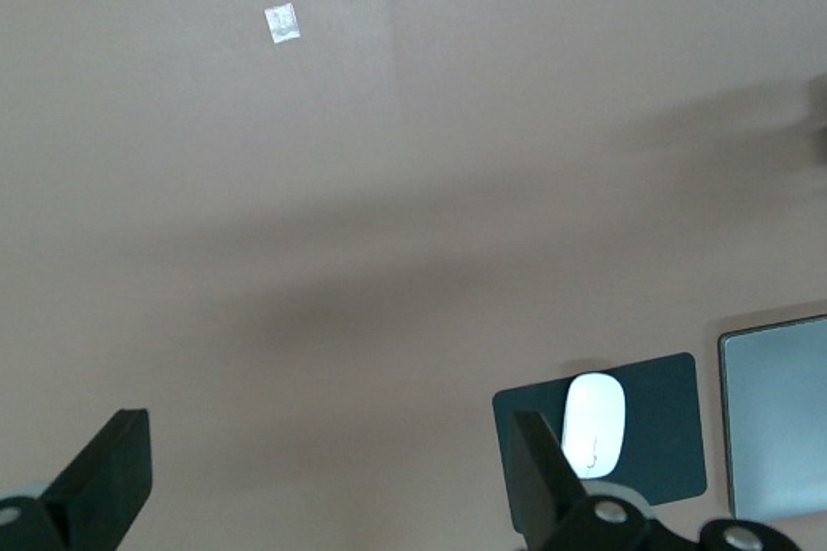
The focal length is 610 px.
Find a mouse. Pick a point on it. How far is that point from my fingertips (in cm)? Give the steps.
Where the fingertips would meet: pixel (330, 424), depth ≈ 16.4 cm
Mouse: pixel (594, 403), depth ≈ 58.6 cm
Ahead = object depth − fingertip depth = 58.6 − 16.4 = 42.2 cm
Right of the fingertips ≈ 23.0 cm
Down from the fingertips ≈ 14.0 cm
Distance = √(ahead² + right² + down²) = √(42.2² + 23.0² + 14.0²) = 50.1 cm
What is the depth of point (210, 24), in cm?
52.3
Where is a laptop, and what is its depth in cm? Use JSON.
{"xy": [793, 374], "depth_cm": 60.4}
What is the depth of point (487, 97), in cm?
54.6
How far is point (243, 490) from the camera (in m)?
0.603
